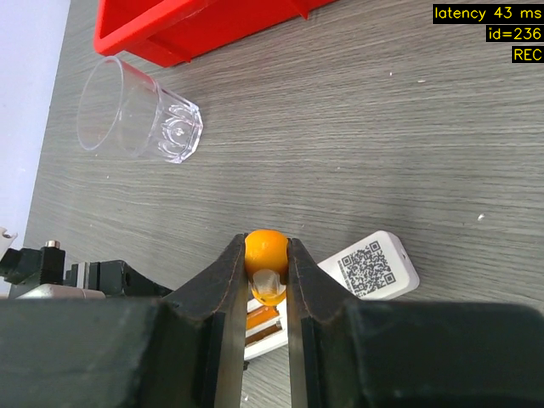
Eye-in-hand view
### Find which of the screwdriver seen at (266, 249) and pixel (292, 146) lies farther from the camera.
Pixel (292, 146)

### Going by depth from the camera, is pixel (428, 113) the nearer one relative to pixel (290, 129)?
Yes

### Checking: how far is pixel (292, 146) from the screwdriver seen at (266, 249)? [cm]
About 15 cm

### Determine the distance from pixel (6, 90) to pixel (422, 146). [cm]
About 75 cm

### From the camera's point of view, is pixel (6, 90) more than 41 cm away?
Yes

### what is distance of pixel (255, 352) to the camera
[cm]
About 24 cm

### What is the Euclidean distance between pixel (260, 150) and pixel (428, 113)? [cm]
About 13 cm

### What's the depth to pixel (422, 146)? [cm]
About 20 cm

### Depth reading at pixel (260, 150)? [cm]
About 28 cm

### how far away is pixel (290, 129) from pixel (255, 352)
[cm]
About 17 cm

